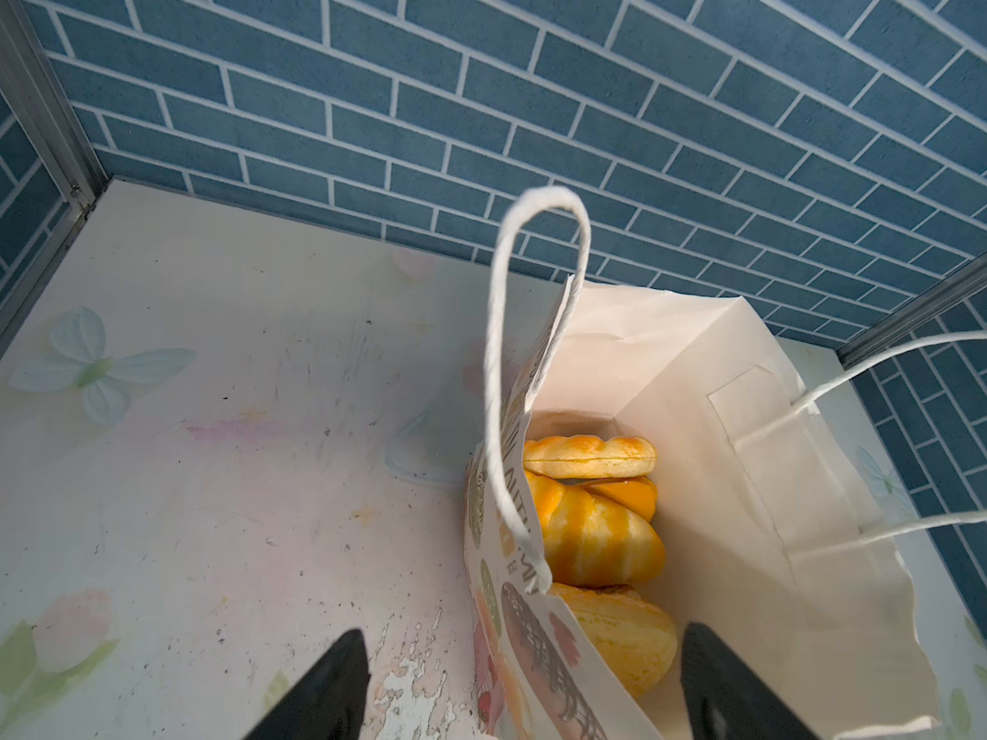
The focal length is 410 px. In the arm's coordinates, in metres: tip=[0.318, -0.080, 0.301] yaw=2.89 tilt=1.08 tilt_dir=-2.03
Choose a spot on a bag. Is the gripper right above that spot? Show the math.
Bag: pixel (672, 368)
Spot straight below the gripper: (384, 680)
Offset right in the picture ~ 0.132 m
Offset up in the picture ~ 0.154 m
Picture right, in the arm's axes = (cos(yaw), sin(yaw)) = (cos(2.89), sin(2.89)) = (-0.969, 0.249)
Picture up, in the arm's axes = (-sin(yaw), cos(yaw)) = (-0.249, -0.969)
Move = offset right * picture right + offset up * picture up = 0.132 * (-0.969, 0.249) + 0.154 * (-0.249, -0.969) = (-0.166, -0.116) m
New position = tip + move = (0.318, -0.080) + (-0.166, -0.116) = (0.152, -0.196) m
Distance to move = sqrt((-0.166)**2 + (-0.116)**2) = 0.203 m
Lined up (within 0.02 m)? 0.203 >= 0.02, so no
